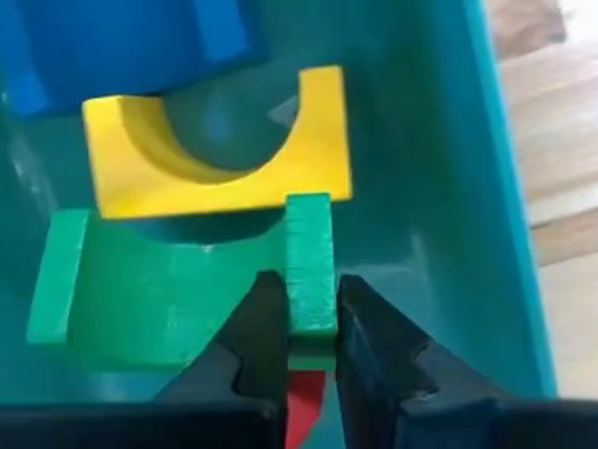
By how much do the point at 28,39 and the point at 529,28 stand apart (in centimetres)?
13.3

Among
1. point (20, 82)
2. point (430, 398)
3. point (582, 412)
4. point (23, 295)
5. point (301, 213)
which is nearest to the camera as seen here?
point (582, 412)

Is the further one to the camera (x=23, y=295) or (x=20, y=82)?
(x=23, y=295)

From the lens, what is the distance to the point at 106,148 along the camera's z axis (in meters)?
0.126

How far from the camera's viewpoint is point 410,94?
142 mm

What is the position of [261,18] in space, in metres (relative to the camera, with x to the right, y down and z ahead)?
(-0.010, -0.056, 0.140)

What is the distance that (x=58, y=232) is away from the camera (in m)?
0.128

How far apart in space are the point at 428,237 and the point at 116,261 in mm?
86

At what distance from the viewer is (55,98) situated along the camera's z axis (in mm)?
139

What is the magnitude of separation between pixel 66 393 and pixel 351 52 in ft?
0.478

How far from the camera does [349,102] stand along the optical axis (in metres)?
0.144

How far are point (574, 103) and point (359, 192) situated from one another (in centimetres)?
6.0

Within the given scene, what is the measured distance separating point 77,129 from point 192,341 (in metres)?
0.080

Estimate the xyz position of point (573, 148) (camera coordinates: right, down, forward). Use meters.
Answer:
(0.073, -0.020, 0.144)

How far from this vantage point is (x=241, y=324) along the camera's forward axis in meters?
0.081

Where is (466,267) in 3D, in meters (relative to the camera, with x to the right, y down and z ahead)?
(0.046, 0.012, 0.147)

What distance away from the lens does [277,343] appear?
0.249 ft

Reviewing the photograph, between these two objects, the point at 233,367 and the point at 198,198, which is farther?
the point at 198,198

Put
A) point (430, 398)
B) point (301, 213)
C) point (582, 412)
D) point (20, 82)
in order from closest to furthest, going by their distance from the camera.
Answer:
1. point (582, 412)
2. point (430, 398)
3. point (301, 213)
4. point (20, 82)

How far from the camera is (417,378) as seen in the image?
6.7 centimetres

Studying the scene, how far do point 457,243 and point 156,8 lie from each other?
105mm

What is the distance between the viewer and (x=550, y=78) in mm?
140

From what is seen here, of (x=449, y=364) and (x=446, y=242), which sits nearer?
(x=449, y=364)
